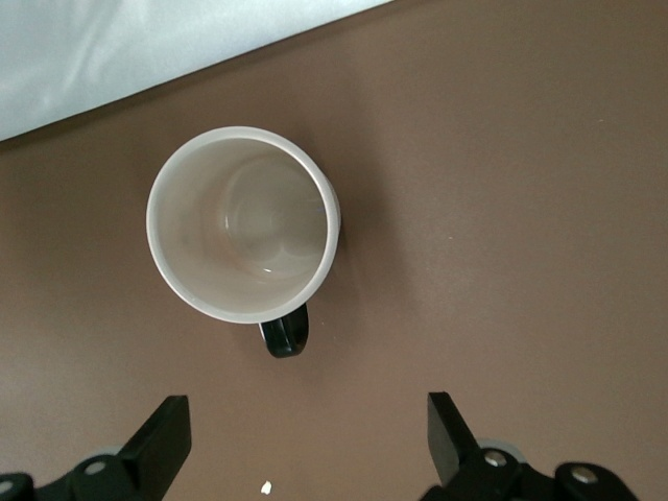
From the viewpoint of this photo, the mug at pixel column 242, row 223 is 28.4 cm away.
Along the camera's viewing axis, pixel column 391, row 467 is 30.1 cm out.
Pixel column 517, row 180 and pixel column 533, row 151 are 2.1 cm apart.
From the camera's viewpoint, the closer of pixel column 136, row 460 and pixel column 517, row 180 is pixel column 136, row 460.
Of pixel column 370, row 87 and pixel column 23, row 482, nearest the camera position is pixel column 23, row 482.
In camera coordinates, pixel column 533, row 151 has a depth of 26.4 cm.
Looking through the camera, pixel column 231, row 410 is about 30.5 cm away.
